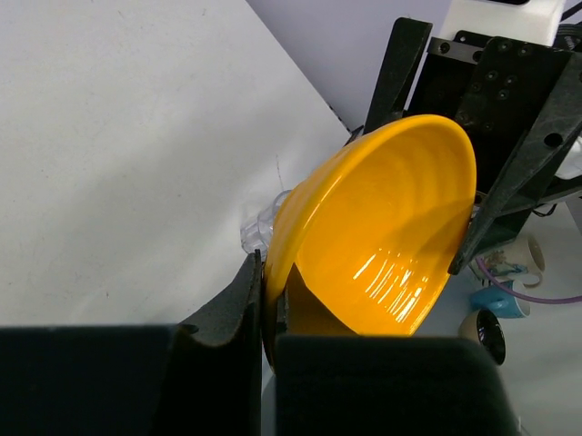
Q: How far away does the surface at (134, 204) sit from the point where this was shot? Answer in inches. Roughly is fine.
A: The camera is 16 inches from the surface at (134, 204).
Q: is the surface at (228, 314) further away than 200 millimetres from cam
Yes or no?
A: No
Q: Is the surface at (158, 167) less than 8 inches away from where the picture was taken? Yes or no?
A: No
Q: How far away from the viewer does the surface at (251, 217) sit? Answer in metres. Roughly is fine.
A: Around 0.51 metres.
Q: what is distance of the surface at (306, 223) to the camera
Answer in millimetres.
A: Somewhere near 107 millimetres.
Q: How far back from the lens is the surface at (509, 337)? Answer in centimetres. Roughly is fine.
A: Depth: 116 centimetres.
